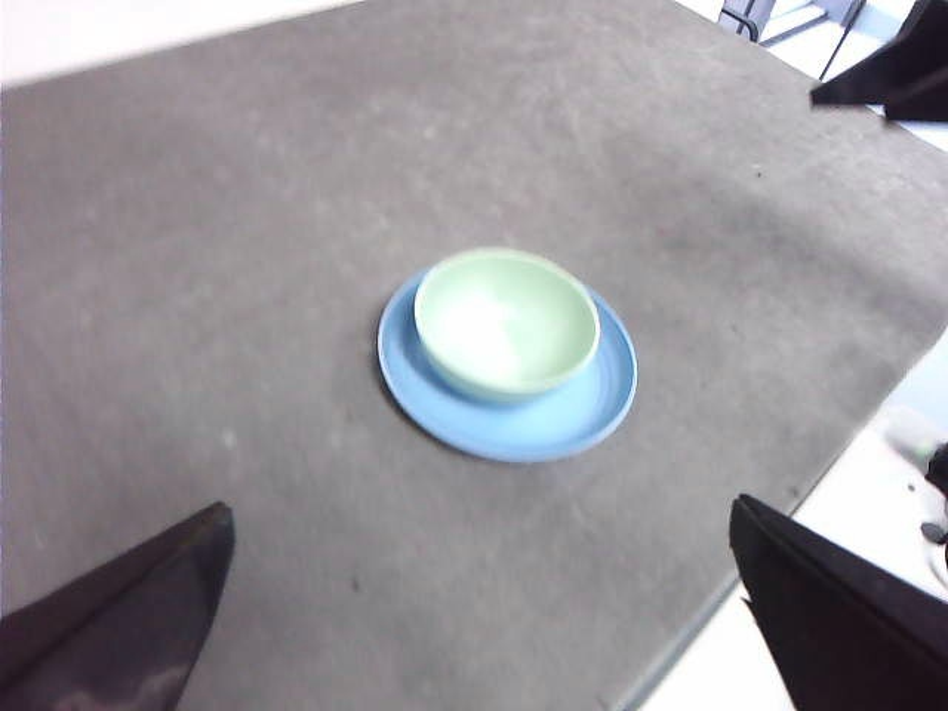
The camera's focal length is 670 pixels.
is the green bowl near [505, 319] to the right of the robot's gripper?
yes
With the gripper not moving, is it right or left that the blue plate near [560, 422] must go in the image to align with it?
left
